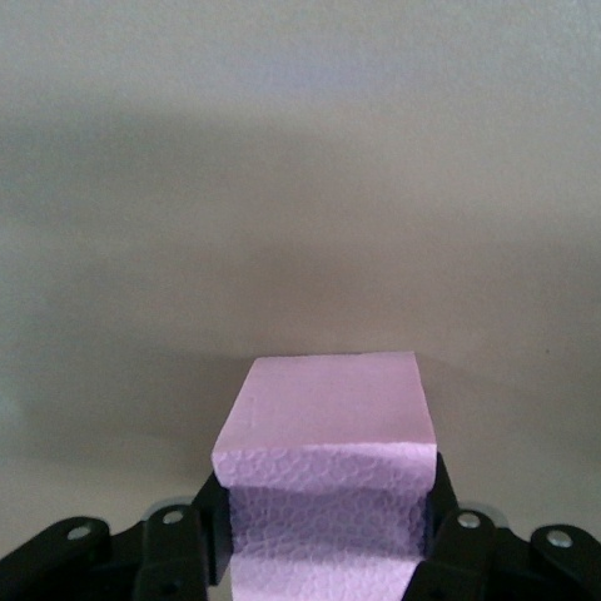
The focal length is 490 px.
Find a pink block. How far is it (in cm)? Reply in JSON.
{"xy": [326, 447], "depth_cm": 12.4}
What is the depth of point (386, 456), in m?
0.124
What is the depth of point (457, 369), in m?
0.178
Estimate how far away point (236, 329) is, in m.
0.175
